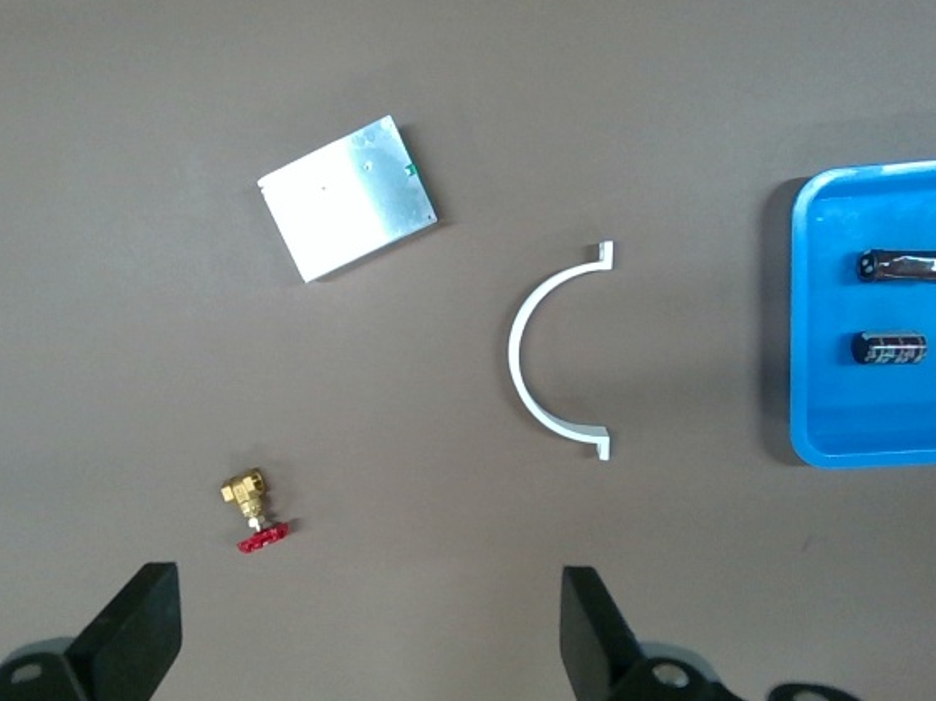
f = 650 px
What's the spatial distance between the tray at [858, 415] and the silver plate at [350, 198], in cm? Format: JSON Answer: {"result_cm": 50.7}
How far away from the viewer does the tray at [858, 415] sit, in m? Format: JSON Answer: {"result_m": 0.597}
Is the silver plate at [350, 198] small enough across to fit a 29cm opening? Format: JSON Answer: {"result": true}
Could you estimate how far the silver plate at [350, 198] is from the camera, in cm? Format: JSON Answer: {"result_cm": 56.4}
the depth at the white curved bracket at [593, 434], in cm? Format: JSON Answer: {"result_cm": 60.0}
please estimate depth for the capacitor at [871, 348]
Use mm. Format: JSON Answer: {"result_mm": 559}
